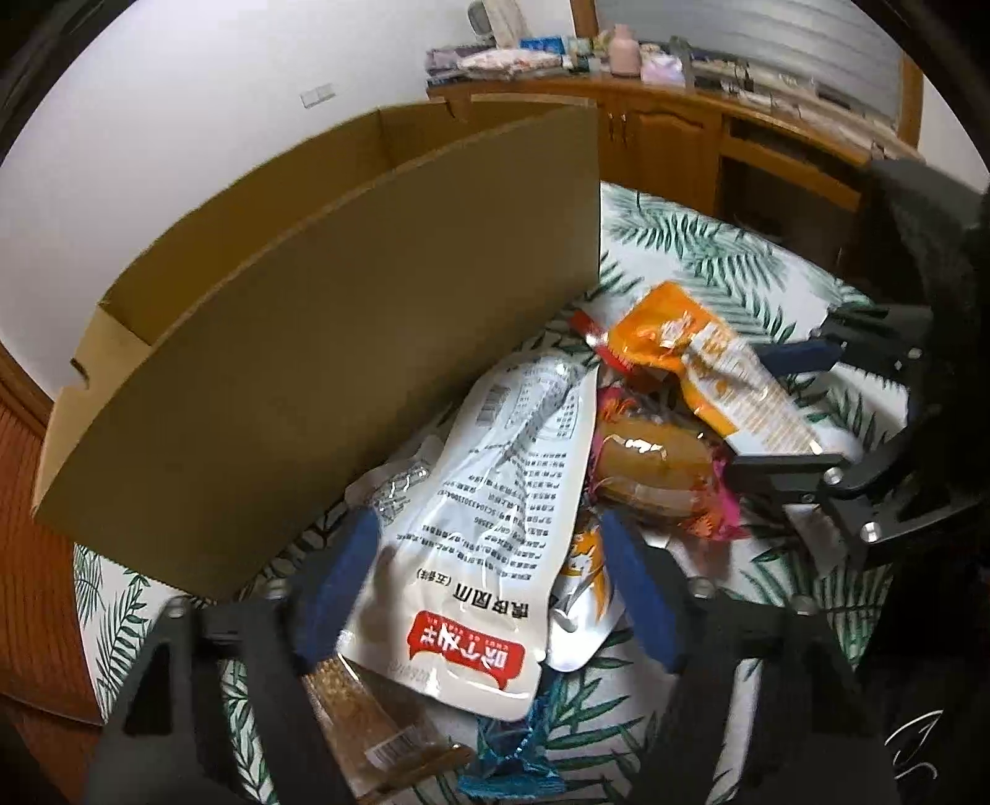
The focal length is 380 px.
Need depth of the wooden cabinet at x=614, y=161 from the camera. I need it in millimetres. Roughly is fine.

1179 millimetres

